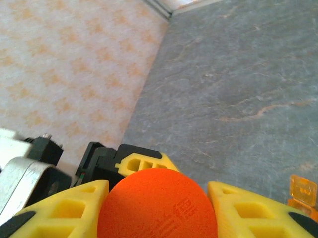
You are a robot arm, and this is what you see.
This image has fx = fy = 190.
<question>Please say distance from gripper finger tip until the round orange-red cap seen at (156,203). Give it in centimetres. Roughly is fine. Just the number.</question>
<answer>2</answer>
